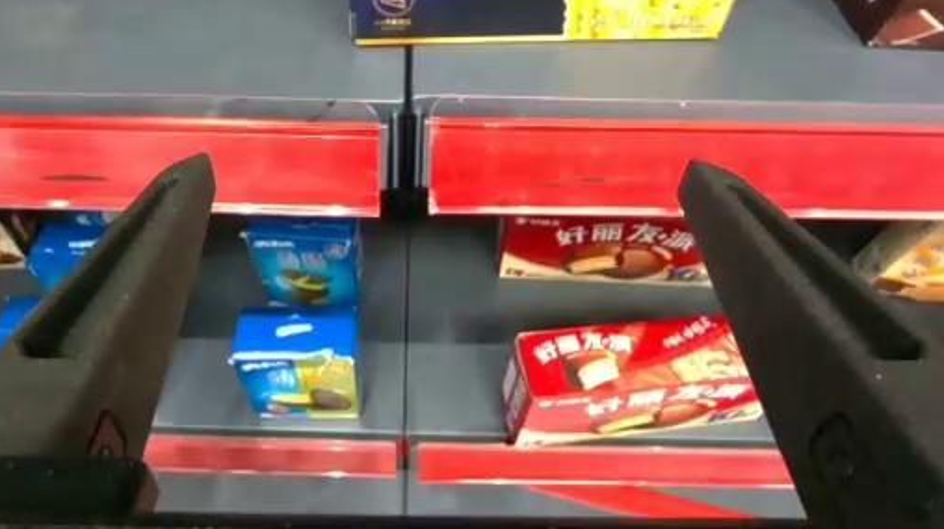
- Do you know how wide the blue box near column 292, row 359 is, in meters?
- 0.102 m
